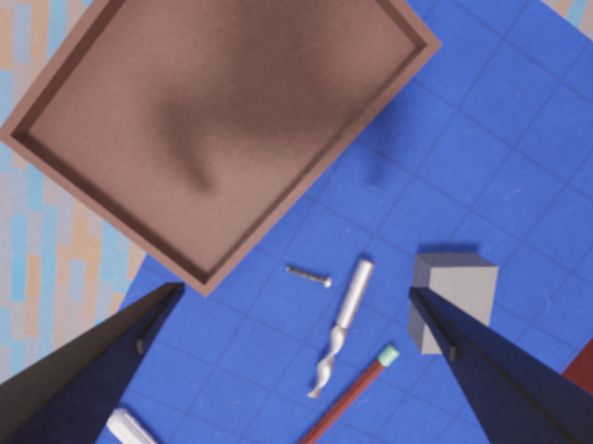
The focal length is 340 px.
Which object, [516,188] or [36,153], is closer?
[36,153]

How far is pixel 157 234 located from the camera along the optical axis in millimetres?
218

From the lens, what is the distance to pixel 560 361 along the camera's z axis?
26.8cm

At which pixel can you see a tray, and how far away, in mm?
(213, 105), 200 mm

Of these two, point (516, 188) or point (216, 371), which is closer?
point (516, 188)

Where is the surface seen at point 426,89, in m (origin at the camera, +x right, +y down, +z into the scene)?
(0.079, -0.081, 0.209)

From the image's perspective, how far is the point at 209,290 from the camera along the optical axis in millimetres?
217

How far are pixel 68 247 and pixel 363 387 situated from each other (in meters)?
0.22

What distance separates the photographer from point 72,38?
0.17 m

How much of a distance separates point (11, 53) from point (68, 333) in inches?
6.99

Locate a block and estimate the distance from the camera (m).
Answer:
(454,283), 0.216 m

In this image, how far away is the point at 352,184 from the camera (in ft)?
0.73

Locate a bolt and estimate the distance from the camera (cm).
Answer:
(311, 276), 23.1 cm

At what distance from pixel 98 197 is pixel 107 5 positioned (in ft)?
0.34

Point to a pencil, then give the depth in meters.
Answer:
[346, 400], 0.255 meters

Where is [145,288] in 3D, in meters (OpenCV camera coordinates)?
(-0.102, 0.045, 0.231)

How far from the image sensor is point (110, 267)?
22.6 cm

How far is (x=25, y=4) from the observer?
0.603ft

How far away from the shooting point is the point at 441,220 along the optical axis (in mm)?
232

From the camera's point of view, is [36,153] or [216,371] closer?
[36,153]

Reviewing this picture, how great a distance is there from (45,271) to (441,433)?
317mm
